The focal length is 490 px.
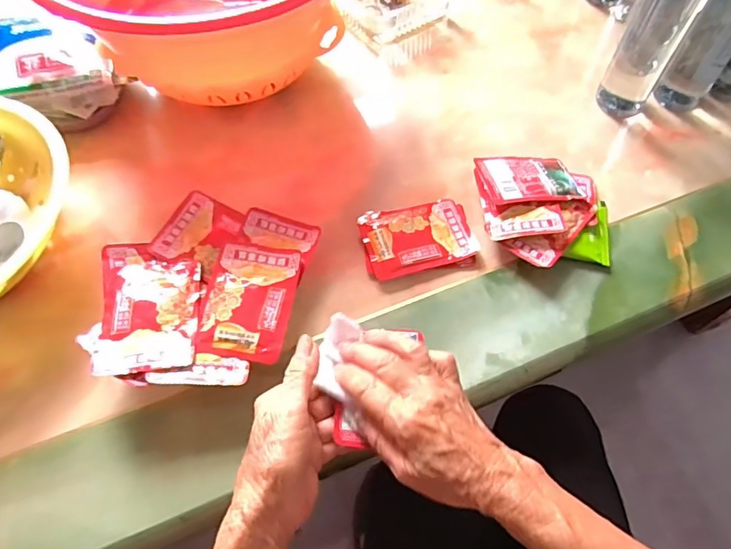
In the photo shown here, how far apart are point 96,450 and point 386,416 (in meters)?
0.23

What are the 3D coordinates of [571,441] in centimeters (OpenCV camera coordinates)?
(20.7, 16.7, 48.3)

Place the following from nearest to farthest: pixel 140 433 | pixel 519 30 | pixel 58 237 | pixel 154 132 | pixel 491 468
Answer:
pixel 491 468, pixel 140 433, pixel 58 237, pixel 154 132, pixel 519 30

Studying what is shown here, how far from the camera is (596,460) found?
481mm

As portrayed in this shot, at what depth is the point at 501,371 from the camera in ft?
1.32

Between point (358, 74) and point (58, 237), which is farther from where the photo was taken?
point (358, 74)

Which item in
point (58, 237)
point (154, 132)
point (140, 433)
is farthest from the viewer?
point (154, 132)

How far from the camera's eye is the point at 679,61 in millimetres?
520

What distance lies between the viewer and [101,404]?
401 millimetres

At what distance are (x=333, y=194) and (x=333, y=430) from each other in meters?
0.24

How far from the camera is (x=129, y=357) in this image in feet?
1.25

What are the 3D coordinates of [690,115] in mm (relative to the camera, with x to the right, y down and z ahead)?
(371, -181, 538)

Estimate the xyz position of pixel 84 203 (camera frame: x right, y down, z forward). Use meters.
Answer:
(-0.272, -0.068, 0.501)

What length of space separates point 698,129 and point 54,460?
68.4 centimetres

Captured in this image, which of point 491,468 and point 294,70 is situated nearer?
point 491,468

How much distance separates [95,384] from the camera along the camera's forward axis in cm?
40.9

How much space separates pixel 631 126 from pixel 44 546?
2.135 feet

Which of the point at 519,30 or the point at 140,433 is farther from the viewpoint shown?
the point at 519,30

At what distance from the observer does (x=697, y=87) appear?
1.739 ft

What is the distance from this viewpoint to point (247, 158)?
20.80 inches

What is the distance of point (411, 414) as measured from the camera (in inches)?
12.80

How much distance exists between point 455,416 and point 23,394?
34.0 cm

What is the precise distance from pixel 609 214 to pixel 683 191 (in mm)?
84
